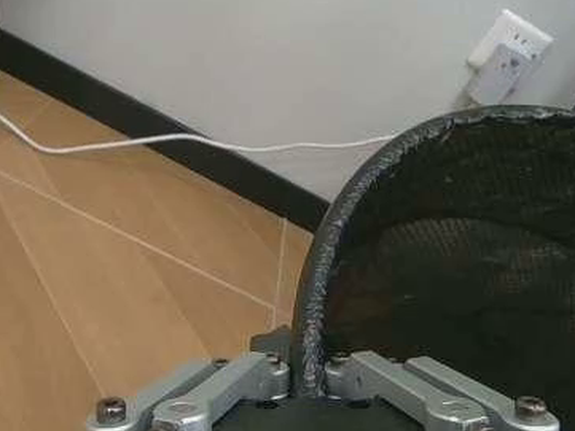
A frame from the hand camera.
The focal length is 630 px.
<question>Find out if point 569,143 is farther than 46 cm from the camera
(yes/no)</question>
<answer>No.</answer>
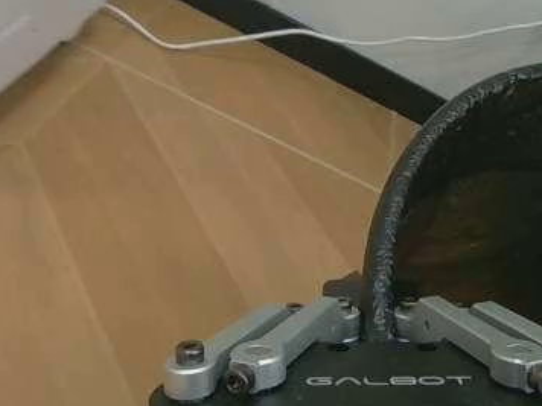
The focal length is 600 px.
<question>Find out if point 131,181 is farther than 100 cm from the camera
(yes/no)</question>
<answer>No.</answer>
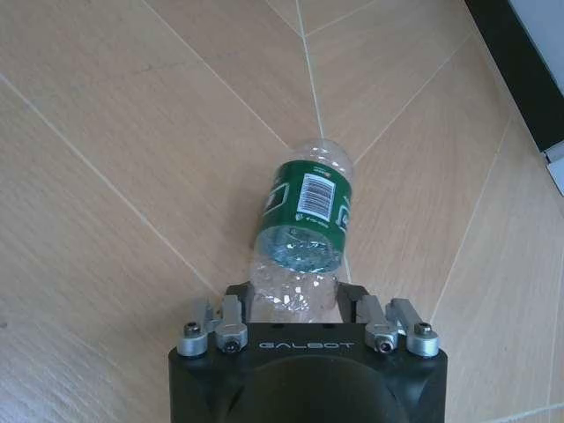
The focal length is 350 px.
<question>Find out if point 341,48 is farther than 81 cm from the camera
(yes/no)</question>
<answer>No.</answer>
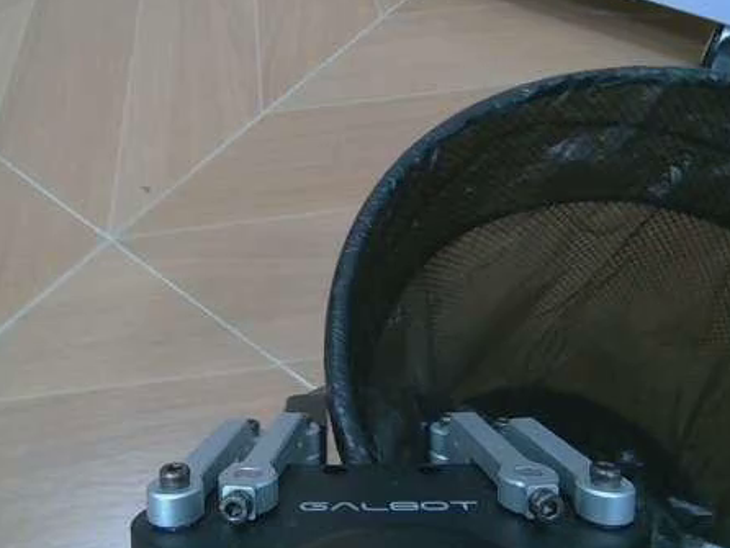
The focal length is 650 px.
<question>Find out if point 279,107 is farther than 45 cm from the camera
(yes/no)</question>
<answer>Yes.</answer>
